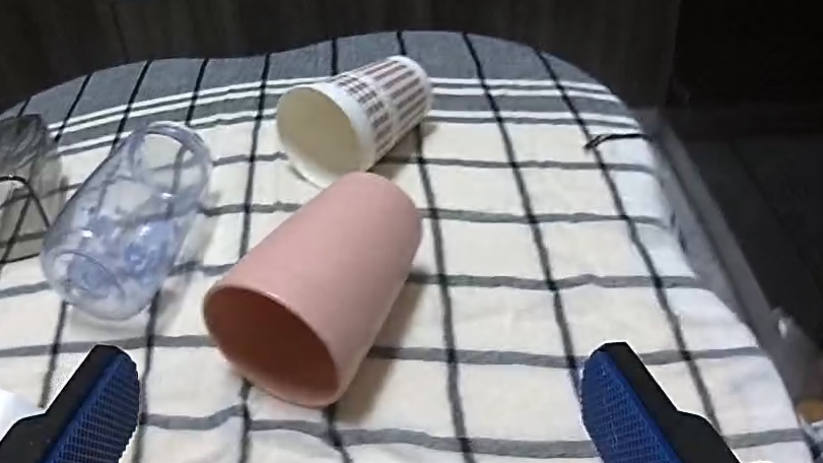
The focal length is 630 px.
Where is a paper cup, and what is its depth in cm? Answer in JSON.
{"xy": [336, 128], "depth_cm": 38.6}
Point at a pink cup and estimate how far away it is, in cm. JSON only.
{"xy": [290, 274], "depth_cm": 25.6}
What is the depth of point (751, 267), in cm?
77.8
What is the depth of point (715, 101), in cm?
87.6
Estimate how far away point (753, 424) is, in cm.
23.6
